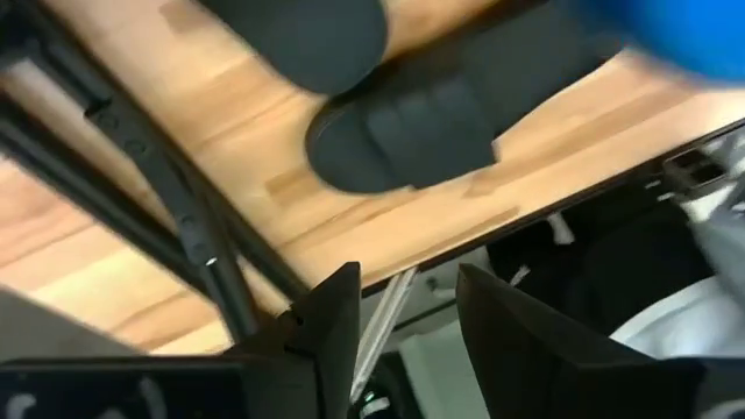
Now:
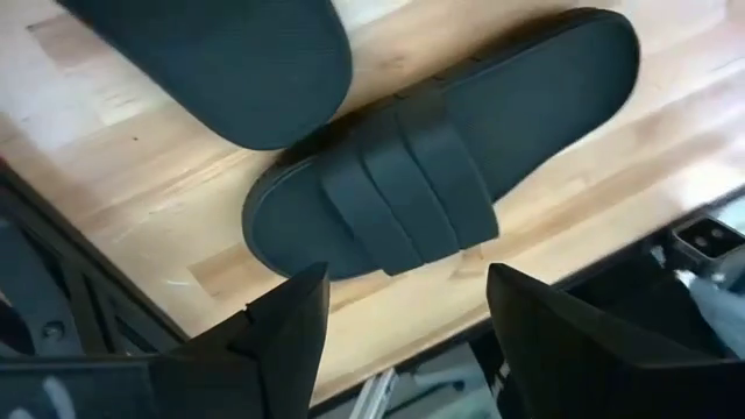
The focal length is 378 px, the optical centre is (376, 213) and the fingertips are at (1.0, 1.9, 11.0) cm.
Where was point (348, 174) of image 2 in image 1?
[384, 112]
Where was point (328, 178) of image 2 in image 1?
[369, 116]
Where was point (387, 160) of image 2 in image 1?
[413, 103]
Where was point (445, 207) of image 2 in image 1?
[455, 140]
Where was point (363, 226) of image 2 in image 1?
[394, 154]
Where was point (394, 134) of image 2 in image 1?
[418, 83]
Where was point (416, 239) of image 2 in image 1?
[433, 164]
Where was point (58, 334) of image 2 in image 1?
[191, 225]
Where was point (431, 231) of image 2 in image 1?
[445, 158]
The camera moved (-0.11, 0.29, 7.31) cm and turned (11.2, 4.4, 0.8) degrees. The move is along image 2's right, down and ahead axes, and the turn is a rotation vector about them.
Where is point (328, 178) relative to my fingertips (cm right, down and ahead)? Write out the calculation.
Same point in image 1: (369, 116)
Lens distortion: small
Corrected for the turn = (369, 116) rotated by (-11.2, -4.4, -0.8) degrees = (340, 192)
Disparity in y = 192 − 178 = 14 px
Pixels from centre = 192 − 213 = -21 px
Depth = (focal length × move down − pixels from centre × move ahead) ÷ disparity = (378 × 0.29 − (-21) × 7.31) ÷ 14 = (109.62 − (-153.51)) ÷ 14 = 263.13 ÷ 14 = 18.8 cm
Right of the camera = (x − centre x) × depth ÷ focal length = (328 − 376) × 18.8 ÷ 378 = -2.4 cm
Down from the camera = (y − centre y) × depth ÷ focal length = (178 − 213) × 18.8 ÷ 378 = -1.7 cm
Offset = (right, down, depth) − fingertips = (-2.4, -1.7, 18.8) − (1.0, 1.9, 11.0) = (-3.4, -3.6, 7.8) cm
If I closed now, would that point be between the fingertips? no
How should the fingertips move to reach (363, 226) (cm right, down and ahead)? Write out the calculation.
Same point in image 1: (394, 154)
Lens distortion: small
Corrected for the turn = (394, 154) rotated by (-11.2, -4.4, -0.8) degrees = (365, 228)
Disparity in x = 365 − 363 = 2 px, too small to triangulate
Depth by eye ≈ 21.0 cm
Right of the camera = (x − centre x) × depth ÷ focal length = (363 − 376) × 21.0 ÷ 378 = -0.7 cm
Down from the camera = (y − centre y) × depth ÷ focal length = (226 − 213) × 21.0 ÷ 378 = 0.7 cm
Offset = (right, down, depth) − fingertips = (-0.7, 0.7, 21.0) − (1.0, 1.9, 11.0) = (-1.7, -1.2, 10.0) cm
If I closed now, would that point be between the fingertips? no
